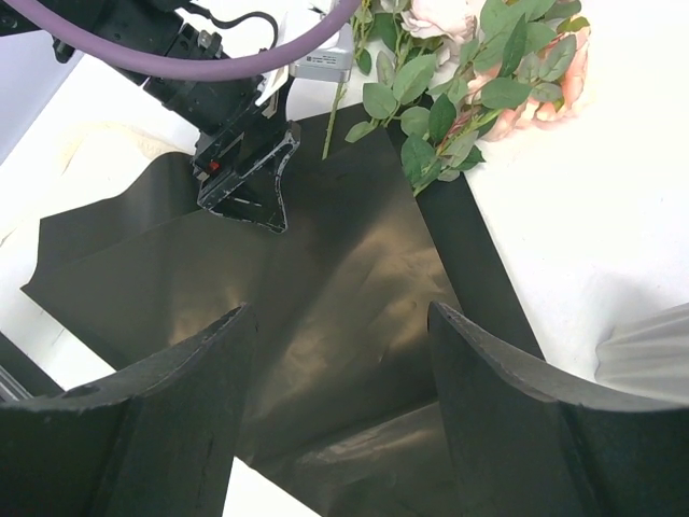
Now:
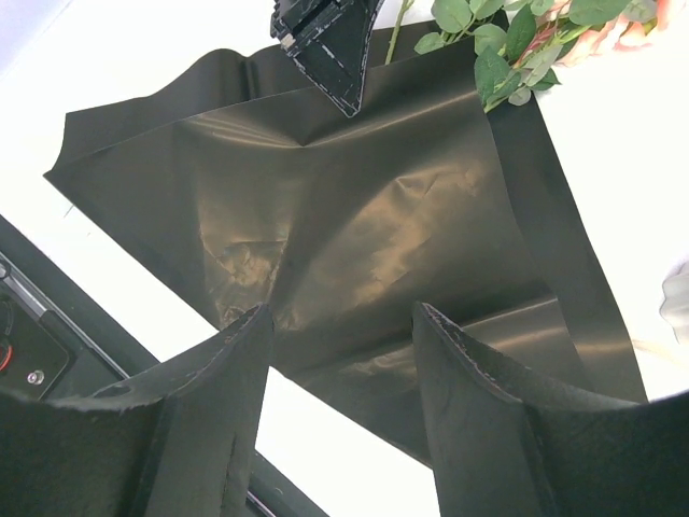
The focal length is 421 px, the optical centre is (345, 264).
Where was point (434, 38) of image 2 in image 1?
[364, 126]
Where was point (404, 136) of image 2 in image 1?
[345, 222]
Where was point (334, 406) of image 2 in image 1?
[297, 494]
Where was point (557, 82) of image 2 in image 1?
[481, 159]
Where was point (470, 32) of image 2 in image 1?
[398, 117]
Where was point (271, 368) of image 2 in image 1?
[238, 459]
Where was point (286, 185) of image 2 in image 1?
[241, 277]
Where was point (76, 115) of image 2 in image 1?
[50, 221]
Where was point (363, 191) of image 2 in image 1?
[311, 278]
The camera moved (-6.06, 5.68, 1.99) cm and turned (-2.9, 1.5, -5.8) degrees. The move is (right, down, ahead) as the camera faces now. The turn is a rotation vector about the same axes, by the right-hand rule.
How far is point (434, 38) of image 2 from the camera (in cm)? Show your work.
Same point in image 1: (364, 126)
Lens distortion: small
Without the rotation = (364, 126) rotated by (2.9, -1.5, 5.8) degrees = (368, 104)
Parallax in x = 368 − 434 = -66 px
Pixels from centre = 368 − 345 = 23 px
Depth = (focal length × move right − pixels from centre × move ahead) / parallax = (421 × (-6.06) − 23 × 1.99) / (-66) = (-2551.26 − 45.77) / (-66) = -2597.03 / (-66) = 39.3 cm
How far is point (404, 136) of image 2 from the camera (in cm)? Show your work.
Same point in image 1: (345, 222)
Lens distortion: small
Without the rotation = (345, 222) rotated by (2.9, -1.5, 5.8) degrees = (339, 200)
Parallax in x = 339 − 404 = -65 px
Pixels from centre = 339 − 345 = -6 px
Depth = (focal length × move right − pixels from centre × move ahead) / parallax = (421 × (-6.06) − (-6) × 1.99) / (-65) = (-2551.26 − (-11.94)) / (-65) = -2539.32 / (-65) = 39.1 cm
